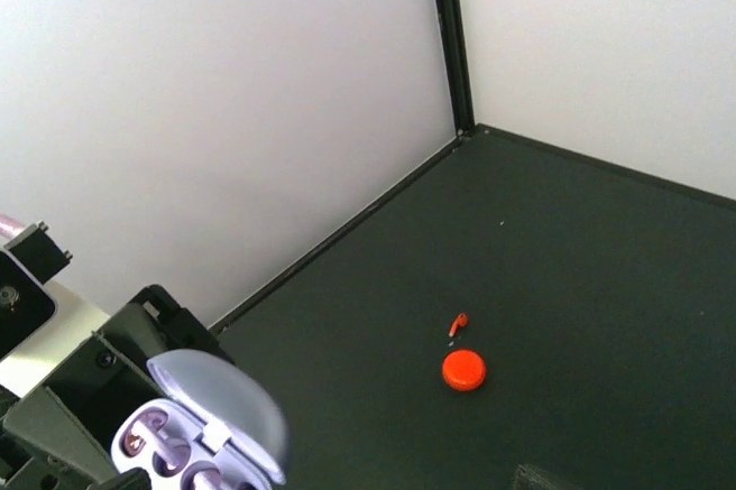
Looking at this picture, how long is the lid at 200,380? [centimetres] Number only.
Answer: 5.1
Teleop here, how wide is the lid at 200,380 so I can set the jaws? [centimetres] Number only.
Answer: 1.6
